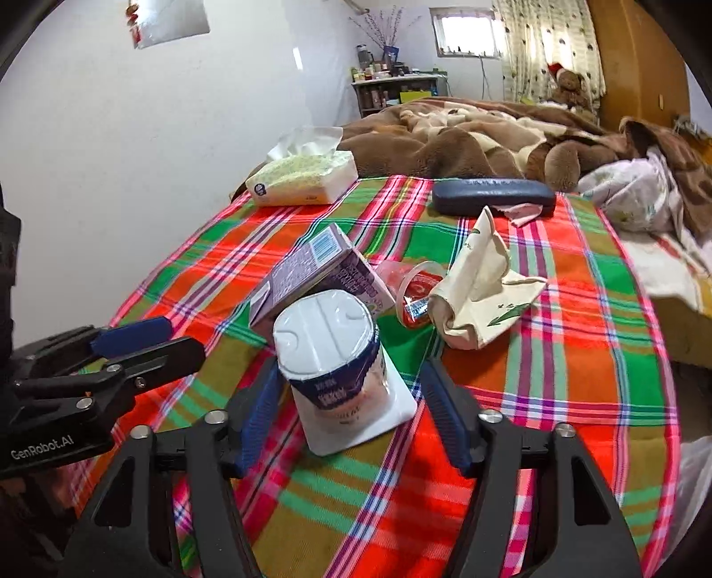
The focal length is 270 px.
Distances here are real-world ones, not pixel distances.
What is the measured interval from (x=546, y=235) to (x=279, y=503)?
30.1 cm

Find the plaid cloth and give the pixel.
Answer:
(579, 347)

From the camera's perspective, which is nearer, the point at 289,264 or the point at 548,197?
the point at 289,264

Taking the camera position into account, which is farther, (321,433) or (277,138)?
(277,138)

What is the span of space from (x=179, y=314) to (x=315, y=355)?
202 mm

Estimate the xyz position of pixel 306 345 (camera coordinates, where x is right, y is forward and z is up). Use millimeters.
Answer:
(-17, 107, -20)

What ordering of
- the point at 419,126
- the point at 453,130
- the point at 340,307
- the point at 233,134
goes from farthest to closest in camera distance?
the point at 233,134
the point at 419,126
the point at 453,130
the point at 340,307

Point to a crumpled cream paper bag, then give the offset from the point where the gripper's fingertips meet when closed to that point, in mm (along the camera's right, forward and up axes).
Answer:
(483, 289), offset (83, 28, 40)

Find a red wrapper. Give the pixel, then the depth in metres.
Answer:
[416,289], 0.163 metres

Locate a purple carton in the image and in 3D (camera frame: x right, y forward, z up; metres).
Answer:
[312, 271], at (-0.018, 0.133, 0.011)

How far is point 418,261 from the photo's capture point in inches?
8.72

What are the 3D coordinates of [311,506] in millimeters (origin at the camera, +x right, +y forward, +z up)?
(-18, 105, -104)

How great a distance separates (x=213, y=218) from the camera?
0.392 m

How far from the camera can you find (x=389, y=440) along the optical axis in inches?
4.93

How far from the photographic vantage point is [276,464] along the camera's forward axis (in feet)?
0.408

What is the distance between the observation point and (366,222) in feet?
0.917

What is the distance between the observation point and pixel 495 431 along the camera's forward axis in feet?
0.217

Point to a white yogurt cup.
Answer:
(332, 351)

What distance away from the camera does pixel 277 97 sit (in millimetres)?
1204

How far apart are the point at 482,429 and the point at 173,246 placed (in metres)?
1.223

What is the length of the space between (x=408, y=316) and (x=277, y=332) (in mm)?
83

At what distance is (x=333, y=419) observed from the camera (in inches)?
4.73
